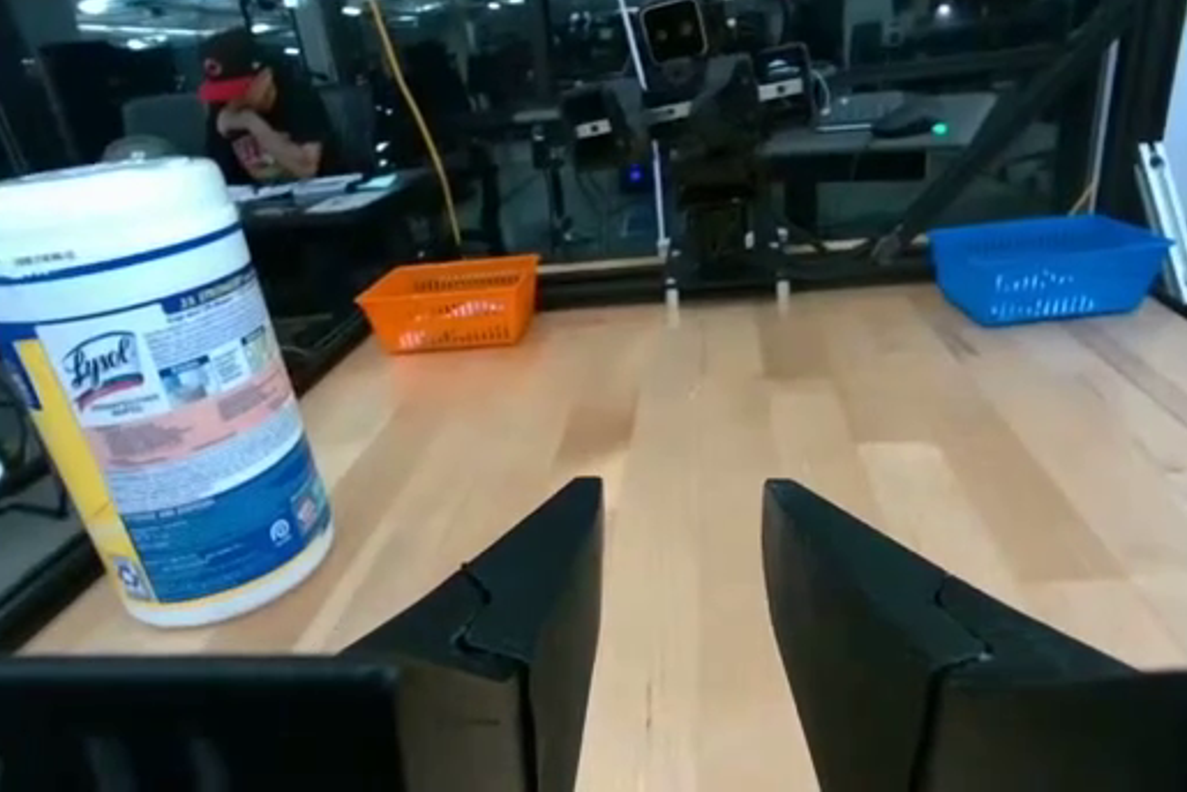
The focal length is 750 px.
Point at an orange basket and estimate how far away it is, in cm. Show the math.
Position in the image: (439, 305)
Edges: (367, 314), (535, 298)
Size in pixels = √((535 - 367)² + (314 - 298)²) = 169 px
Real size ≈ 15.3 cm
Depth = focal length · real size / size in pixels = 750 · 15.3 / 169 = 67.9 cm
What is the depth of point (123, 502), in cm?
33.6
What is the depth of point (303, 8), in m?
2.82
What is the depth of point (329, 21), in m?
2.82
